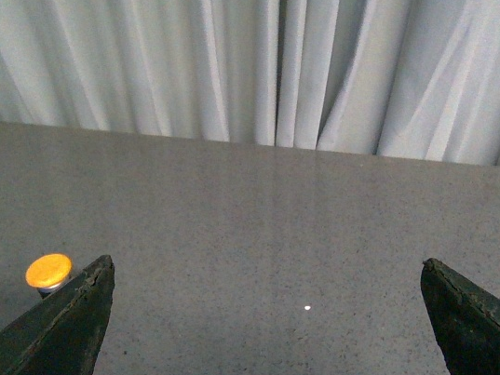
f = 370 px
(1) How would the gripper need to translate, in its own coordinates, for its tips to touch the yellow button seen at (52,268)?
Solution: left: 0.171 m, then down: 0.156 m, then forward: 0.167 m
